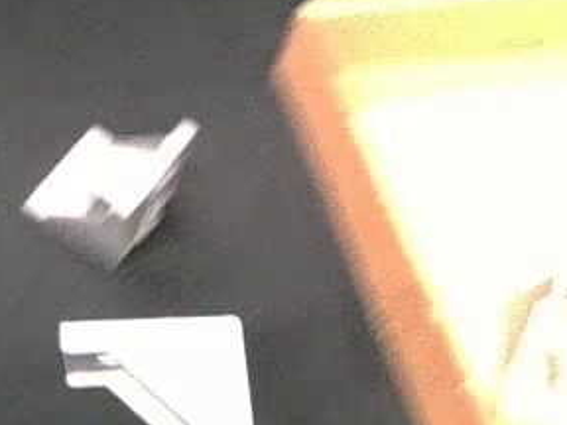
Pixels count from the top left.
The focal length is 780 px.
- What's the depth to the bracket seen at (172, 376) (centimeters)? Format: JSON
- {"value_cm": 15.3}
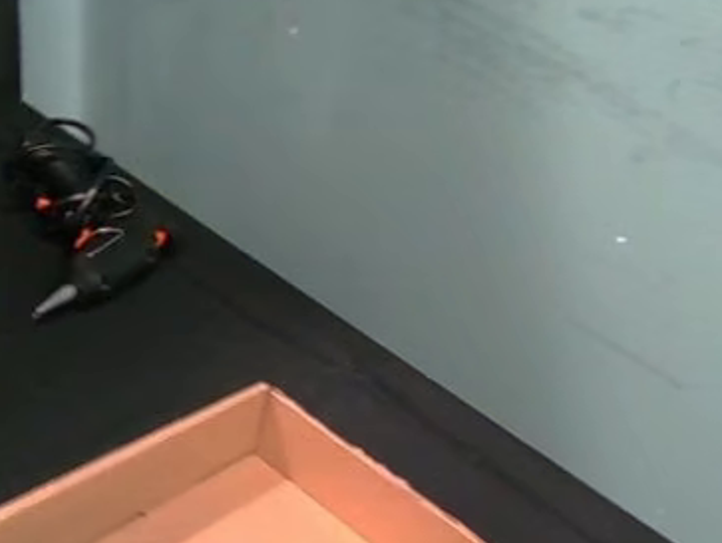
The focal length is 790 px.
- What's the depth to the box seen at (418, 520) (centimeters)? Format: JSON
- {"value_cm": 32.7}
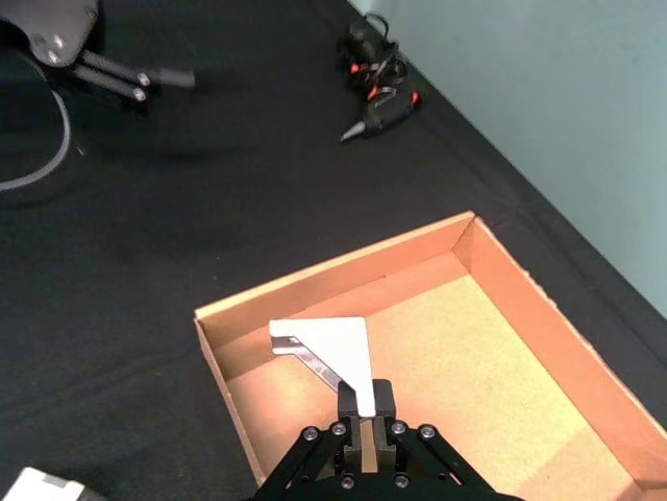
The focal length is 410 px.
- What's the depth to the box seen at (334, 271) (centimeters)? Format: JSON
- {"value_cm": 24.8}
